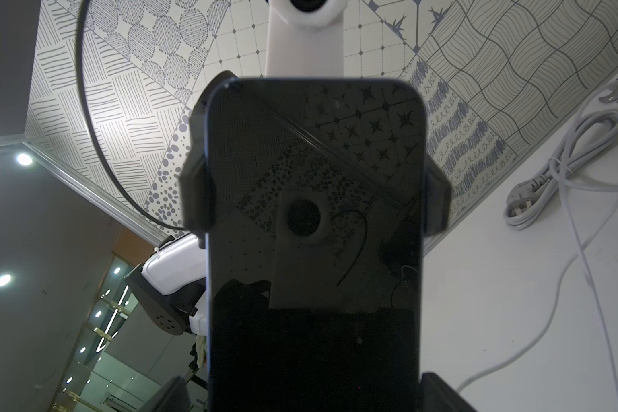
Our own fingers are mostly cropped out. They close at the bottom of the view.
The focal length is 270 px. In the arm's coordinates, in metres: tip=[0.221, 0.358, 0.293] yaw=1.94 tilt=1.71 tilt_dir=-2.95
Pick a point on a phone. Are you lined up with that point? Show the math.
Phone: at (318, 203)
Spot straight below the gripper: (302, 390)
Gap right in the image ≈ 0.051 m
Gap up in the image ≈ 0.006 m
Image right, in the arm's axes = (cos(yaw), sin(yaw)) = (cos(1.94), sin(1.94)) = (-0.361, 0.933)
Image up, in the arm's axes = (-sin(yaw), cos(yaw)) = (-0.933, -0.361)
Move = gap right × image right + gap up × image up = 0.051 × (-0.361, 0.933) + 0.006 × (-0.933, -0.361) = (-0.024, 0.045) m
New position = tip + move = (0.221, 0.358) + (-0.024, 0.045) = (0.197, 0.403) m
Length of the move = √((-0.024)² + 0.045²) = 0.051 m
Lined up (within 0.02 m)? 0.051 ≥ 0.02, so no
